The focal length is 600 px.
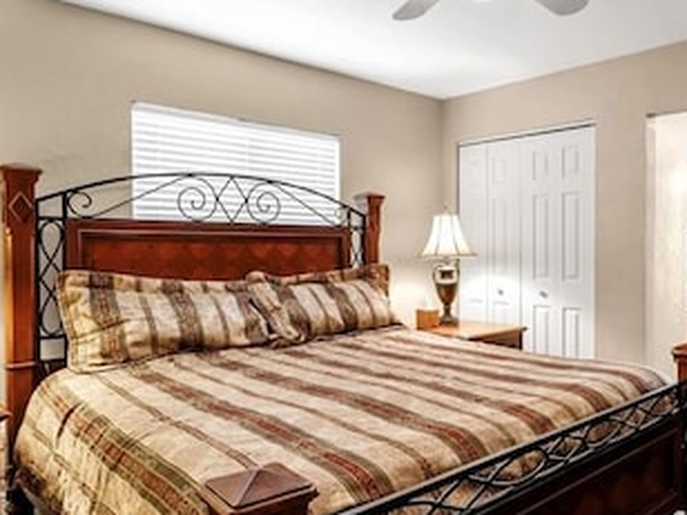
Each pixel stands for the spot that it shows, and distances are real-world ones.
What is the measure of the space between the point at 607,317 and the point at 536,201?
101cm

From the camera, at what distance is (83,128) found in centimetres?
344

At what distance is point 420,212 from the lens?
4.88m

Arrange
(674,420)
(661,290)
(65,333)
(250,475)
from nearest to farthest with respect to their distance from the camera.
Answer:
(250,475) < (674,420) < (65,333) < (661,290)

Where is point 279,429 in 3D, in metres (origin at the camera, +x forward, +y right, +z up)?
(1.76, -0.16, -0.49)

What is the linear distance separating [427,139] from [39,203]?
281 centimetres

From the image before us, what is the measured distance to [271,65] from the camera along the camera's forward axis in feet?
13.4

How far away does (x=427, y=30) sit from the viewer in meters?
3.47

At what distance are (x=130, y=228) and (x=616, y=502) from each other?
2.73 metres

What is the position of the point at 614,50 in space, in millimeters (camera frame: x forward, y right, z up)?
(3609, 1725, 1315)

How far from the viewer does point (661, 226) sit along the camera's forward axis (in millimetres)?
3756

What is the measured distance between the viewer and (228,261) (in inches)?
147

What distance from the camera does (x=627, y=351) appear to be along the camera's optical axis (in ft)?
12.2

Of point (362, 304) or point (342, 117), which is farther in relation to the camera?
point (342, 117)

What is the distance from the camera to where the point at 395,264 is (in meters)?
4.69

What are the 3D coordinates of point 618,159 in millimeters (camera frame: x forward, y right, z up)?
(3744, 1825, 648)

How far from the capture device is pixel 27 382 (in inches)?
118

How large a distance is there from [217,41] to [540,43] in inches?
77.2

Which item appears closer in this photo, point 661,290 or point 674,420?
point 674,420

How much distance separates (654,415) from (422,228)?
290 cm

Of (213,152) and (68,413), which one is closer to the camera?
(68,413)

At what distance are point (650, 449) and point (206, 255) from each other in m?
2.58

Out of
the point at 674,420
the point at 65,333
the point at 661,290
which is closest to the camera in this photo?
the point at 674,420
